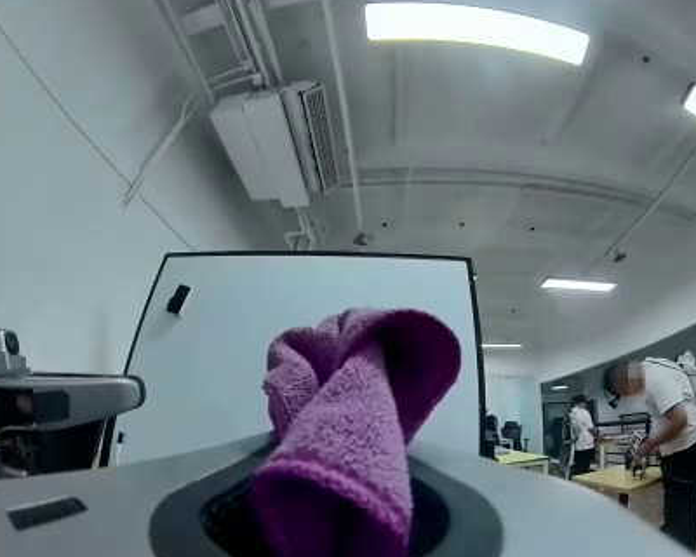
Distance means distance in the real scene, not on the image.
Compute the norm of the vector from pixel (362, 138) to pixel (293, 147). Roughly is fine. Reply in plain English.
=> The distance is about 0.8m.
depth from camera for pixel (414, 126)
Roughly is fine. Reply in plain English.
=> The camera is 2.2m from pixel (414, 126).
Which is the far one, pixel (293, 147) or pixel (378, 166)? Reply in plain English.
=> Pixel (378, 166), by depth.
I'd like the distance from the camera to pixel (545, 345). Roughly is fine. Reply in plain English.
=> I'd estimate 5.1m.
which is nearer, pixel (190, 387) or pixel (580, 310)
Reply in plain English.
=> Pixel (190, 387), I think.
